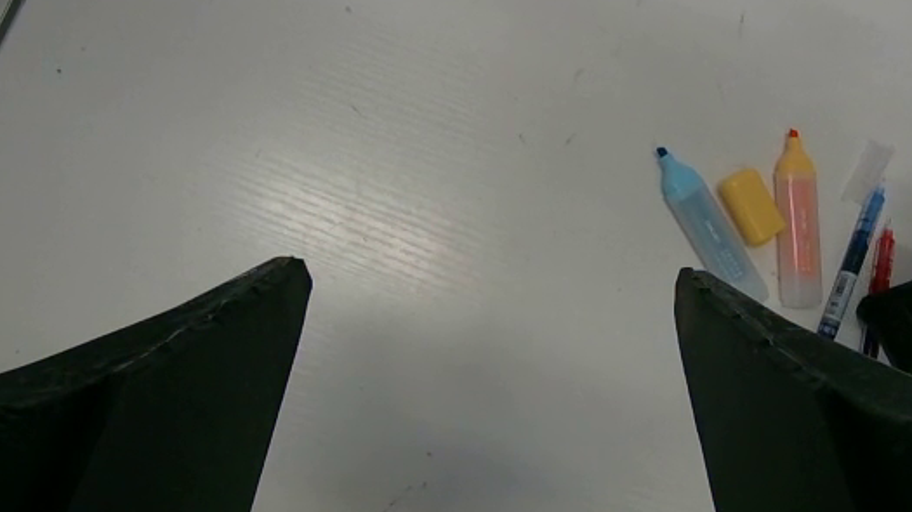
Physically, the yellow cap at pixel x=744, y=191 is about 4 cm in length.
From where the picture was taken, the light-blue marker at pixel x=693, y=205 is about 38 cm away.
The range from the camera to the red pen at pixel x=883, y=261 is 40 cm.
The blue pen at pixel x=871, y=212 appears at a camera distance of 41 cm.
